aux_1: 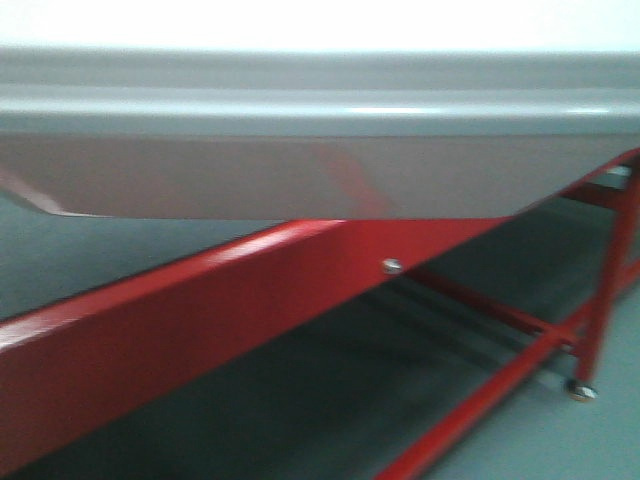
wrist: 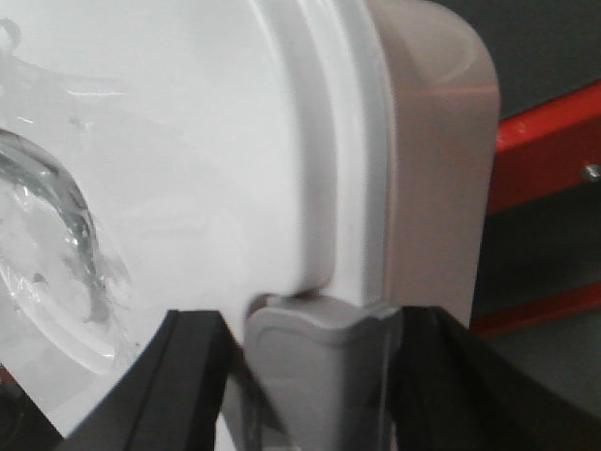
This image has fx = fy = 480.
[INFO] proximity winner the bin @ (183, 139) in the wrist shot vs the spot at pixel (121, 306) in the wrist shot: The bin @ (183, 139) in the wrist shot.
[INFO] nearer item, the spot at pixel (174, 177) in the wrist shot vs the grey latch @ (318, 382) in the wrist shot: The grey latch @ (318, 382) in the wrist shot.
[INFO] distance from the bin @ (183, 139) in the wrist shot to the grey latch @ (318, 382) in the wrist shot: 6.0 cm.
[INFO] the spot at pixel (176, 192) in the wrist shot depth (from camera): 11.1 cm.
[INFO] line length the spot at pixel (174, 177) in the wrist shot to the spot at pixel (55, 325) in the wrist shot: 16.5 cm.
